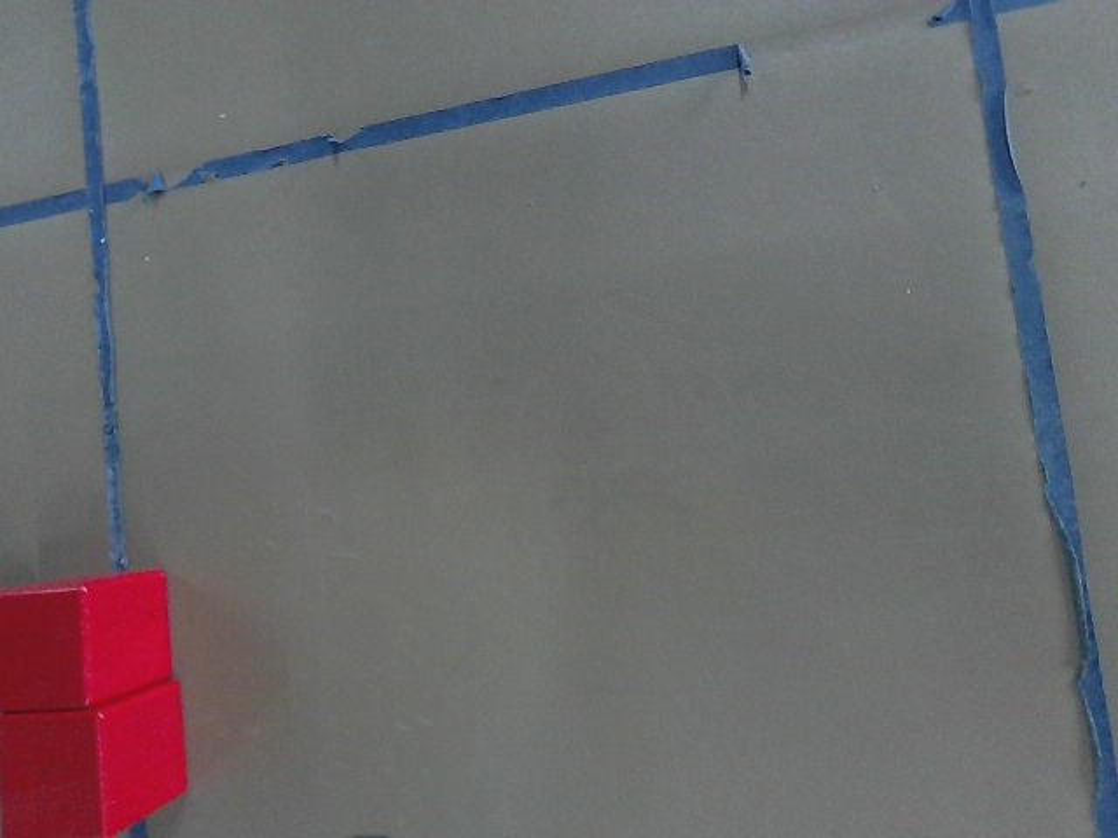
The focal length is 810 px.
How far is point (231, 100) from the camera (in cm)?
37.9
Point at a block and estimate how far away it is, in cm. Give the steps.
Position in the image: (82, 641)
Endpoints: (79, 579), (88, 707)
Apparent size = sqrt((88 - 79)^2 + (707 - 579)^2) = 128 px
Real size ≈ 5.0 cm
Depth = focal length * real size / apparent size = 810 * 5.0 / 128 = 31.6 cm
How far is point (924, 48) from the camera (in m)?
0.315
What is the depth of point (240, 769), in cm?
35.8
